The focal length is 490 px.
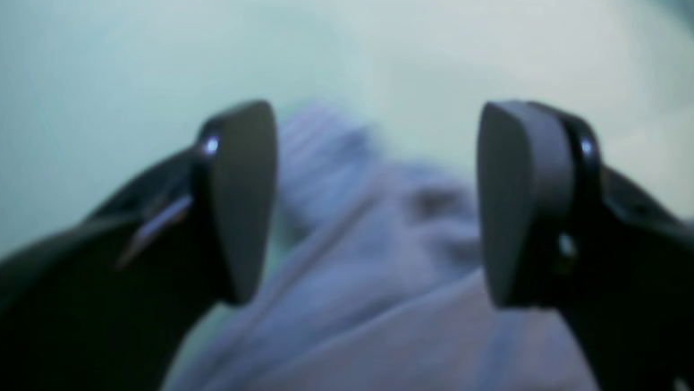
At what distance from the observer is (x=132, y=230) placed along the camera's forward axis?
0.250 ft

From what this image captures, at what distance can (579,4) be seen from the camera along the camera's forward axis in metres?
0.39

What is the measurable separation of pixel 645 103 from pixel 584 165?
35.7 cm

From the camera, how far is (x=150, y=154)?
224 mm

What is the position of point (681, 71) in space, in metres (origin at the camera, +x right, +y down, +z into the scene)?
(0.300, -0.111, 0.407)

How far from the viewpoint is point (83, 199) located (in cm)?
20.8

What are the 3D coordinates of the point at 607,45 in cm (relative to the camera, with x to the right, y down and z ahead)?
(21.8, -12.5, 38.3)

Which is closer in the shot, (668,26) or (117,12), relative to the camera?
(117,12)

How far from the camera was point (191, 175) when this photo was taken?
88 mm

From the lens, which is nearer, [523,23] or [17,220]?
[17,220]

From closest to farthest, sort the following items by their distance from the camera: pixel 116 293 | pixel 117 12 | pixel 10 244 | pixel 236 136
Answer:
pixel 116 293 → pixel 236 136 → pixel 10 244 → pixel 117 12

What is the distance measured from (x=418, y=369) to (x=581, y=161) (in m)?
0.16

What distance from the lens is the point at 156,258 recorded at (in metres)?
0.08

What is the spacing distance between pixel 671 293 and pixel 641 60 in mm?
408

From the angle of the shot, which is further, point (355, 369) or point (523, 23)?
point (523, 23)

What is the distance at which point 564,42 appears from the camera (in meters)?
0.36

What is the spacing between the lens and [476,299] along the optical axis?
24.5 centimetres

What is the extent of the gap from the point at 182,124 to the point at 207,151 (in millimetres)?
157

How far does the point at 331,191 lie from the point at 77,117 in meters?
0.12

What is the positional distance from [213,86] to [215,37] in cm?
3.1

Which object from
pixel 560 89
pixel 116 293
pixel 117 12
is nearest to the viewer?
pixel 116 293

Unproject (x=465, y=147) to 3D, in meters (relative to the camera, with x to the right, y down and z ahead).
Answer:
(0.072, -0.029, 0.288)

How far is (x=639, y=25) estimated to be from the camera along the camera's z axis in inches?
16.27
